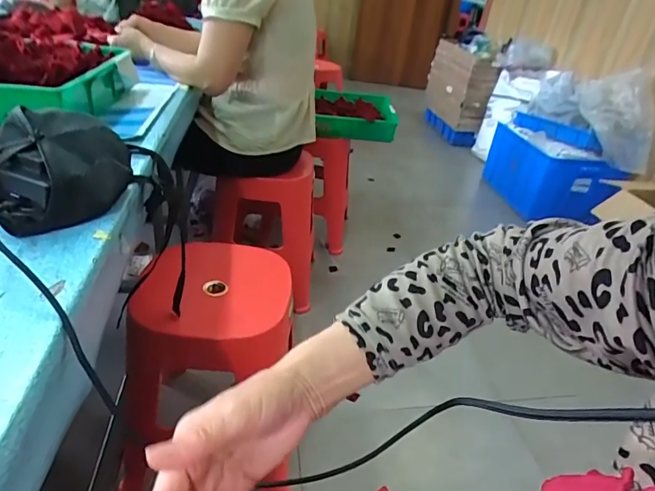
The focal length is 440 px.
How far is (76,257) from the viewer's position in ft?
1.501

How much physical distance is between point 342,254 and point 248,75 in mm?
889

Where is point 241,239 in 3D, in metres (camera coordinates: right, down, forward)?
(-0.349, -0.025, 1.794)

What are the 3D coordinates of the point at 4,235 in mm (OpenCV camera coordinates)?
(-340, -11, 471)

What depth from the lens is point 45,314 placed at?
385 millimetres

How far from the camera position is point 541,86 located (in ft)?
7.764

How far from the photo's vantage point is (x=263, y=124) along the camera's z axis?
119.9 cm

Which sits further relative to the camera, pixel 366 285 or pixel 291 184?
pixel 366 285

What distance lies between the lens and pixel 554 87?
203.0 centimetres

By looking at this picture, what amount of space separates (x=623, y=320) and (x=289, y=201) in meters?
1.139

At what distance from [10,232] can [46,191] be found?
0.056 m

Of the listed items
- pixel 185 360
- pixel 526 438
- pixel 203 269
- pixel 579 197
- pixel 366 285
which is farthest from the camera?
pixel 579 197

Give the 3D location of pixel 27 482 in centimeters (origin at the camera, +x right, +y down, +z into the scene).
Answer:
(-21.0, 16.7, 31.4)

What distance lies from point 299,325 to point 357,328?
117.0 centimetres

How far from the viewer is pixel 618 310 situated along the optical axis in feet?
0.825

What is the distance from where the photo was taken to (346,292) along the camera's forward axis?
5.521 feet

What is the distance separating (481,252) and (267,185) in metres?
0.979

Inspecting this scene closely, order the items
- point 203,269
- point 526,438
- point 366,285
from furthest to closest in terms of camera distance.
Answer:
point 366,285 → point 526,438 → point 203,269

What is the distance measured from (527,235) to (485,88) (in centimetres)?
248.6

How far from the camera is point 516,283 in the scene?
328mm

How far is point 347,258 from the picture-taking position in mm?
1841

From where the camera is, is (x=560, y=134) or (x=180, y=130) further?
(x=560, y=134)

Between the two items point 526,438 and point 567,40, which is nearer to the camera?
point 526,438
